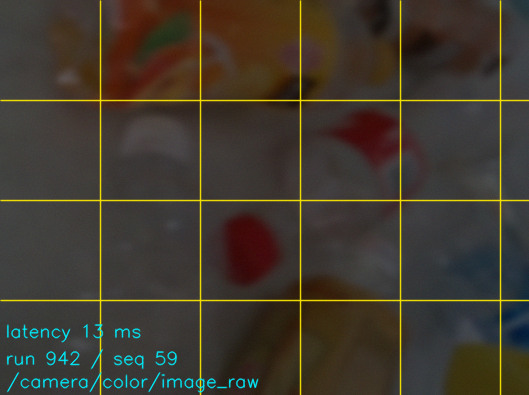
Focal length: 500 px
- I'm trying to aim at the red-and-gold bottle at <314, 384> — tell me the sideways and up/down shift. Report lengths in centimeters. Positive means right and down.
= 4.9, 9.0
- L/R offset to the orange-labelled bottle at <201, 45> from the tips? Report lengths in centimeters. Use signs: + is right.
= 0.3
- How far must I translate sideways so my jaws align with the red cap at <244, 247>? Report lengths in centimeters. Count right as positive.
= 2.1
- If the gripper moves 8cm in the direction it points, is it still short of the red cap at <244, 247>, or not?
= yes
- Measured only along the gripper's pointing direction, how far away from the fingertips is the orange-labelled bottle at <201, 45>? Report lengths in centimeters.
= 13.5
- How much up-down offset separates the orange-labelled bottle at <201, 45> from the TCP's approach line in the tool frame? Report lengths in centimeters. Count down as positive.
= -3.6
